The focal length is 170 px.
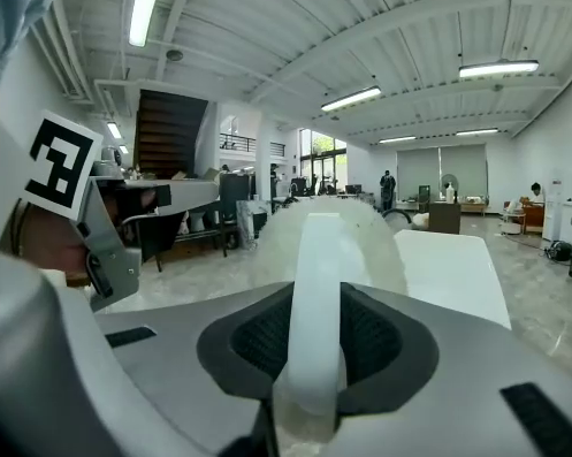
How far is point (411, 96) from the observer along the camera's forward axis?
2.09 meters

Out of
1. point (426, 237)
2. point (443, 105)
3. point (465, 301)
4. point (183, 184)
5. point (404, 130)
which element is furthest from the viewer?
point (404, 130)

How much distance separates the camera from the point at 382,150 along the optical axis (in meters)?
5.00

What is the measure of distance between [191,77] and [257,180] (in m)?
2.20

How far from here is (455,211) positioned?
1.71m

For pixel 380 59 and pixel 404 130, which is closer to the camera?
pixel 380 59

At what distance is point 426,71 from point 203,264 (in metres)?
4.45

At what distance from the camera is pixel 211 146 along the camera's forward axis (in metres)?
3.08

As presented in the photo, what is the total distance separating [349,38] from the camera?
1138 millimetres

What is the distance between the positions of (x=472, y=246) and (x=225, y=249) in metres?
2.91

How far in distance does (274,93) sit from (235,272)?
3213 mm

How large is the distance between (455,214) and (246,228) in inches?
127.75

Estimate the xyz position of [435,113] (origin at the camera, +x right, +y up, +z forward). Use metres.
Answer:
(3.460, 2.648, 2.558)

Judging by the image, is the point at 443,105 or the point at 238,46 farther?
the point at 443,105

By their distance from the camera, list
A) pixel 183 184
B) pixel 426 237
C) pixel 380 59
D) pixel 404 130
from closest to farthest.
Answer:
pixel 183 184
pixel 426 237
pixel 380 59
pixel 404 130

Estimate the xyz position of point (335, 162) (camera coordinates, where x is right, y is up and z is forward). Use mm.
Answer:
(1803, 2433, 5948)

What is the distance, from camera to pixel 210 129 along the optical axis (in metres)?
3.08

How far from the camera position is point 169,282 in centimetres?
189.7

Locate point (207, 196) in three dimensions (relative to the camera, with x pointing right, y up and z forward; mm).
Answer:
(-94, 36, 202)

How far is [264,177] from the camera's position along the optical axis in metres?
3.40

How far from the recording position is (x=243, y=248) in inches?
122.35

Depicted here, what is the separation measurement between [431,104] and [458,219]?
266.4 cm

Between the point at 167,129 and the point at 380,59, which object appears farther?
the point at 167,129
